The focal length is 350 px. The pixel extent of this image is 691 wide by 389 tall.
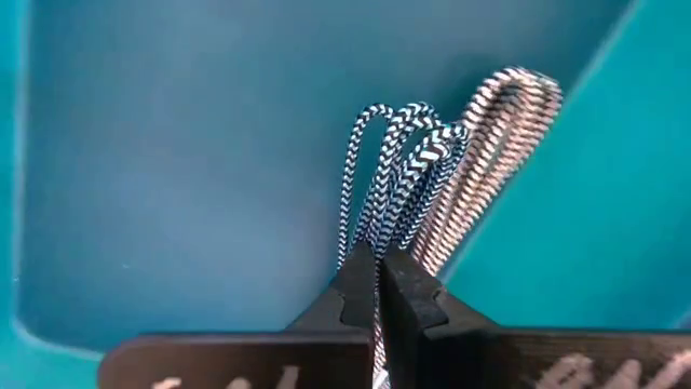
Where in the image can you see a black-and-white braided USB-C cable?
(391, 162)

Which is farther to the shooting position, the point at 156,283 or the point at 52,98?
the point at 156,283

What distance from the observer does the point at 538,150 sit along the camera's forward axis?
0.130m

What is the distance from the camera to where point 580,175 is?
0.444ft

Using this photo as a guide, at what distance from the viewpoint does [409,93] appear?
0.120 m

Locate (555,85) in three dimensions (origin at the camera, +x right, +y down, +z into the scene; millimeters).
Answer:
(68, -35, 110)

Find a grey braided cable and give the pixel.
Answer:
(491, 141)

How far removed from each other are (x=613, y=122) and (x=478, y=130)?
0.184 ft

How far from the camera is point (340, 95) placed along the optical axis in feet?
0.389

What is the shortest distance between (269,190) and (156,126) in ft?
0.147

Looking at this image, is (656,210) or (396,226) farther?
(656,210)

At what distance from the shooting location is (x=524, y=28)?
0.113 metres

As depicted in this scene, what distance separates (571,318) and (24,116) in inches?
9.27

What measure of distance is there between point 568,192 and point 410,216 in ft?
0.239

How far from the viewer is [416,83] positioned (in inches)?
4.66

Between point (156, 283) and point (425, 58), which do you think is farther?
point (156, 283)

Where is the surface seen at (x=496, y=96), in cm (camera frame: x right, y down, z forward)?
(4.9, -3.2, 11.1)

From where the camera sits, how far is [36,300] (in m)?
0.151

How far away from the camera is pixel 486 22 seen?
4.37 inches
